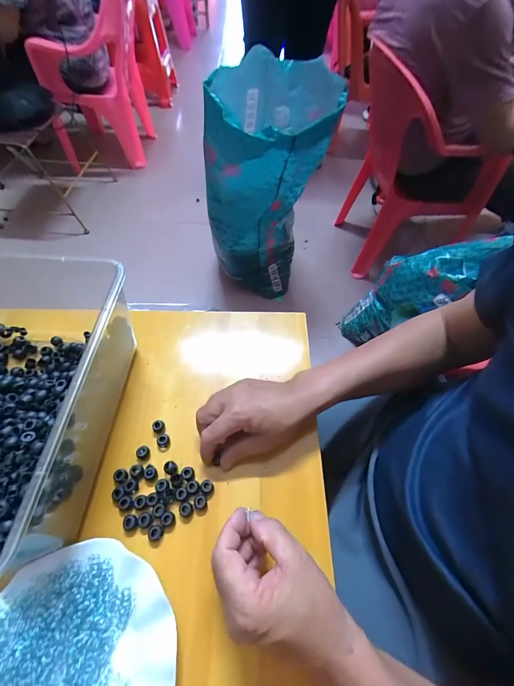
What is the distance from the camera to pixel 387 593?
14.76 inches

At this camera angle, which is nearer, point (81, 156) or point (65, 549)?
point (65, 549)

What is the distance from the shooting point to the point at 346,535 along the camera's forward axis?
40.8 centimetres

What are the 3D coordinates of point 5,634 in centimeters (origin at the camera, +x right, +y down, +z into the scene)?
(-22.2, 25.6, 27.3)

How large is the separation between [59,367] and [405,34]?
0.937m

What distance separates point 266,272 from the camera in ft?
3.527

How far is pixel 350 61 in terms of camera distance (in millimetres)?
1337

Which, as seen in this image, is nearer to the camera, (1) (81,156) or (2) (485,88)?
(2) (485,88)

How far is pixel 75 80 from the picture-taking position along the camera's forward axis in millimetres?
1261

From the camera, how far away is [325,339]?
1028 millimetres

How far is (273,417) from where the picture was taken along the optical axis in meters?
0.340

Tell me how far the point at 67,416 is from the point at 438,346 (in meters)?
0.397

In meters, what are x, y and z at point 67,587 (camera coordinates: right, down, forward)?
(-0.178, 0.230, 0.292)

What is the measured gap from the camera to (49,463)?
0.237 meters

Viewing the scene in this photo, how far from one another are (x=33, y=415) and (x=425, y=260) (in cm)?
86.2

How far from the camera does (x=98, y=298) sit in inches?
73.24

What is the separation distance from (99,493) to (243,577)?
222mm

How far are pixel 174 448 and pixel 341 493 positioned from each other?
236mm

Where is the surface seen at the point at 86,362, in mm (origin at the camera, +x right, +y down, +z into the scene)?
(-158, 18, 287)

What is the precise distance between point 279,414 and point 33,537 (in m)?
0.258

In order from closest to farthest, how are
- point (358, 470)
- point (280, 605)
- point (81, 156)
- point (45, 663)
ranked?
point (280, 605)
point (45, 663)
point (358, 470)
point (81, 156)

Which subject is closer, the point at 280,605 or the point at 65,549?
the point at 280,605

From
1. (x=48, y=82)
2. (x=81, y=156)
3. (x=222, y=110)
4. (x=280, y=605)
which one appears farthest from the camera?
(x=81, y=156)
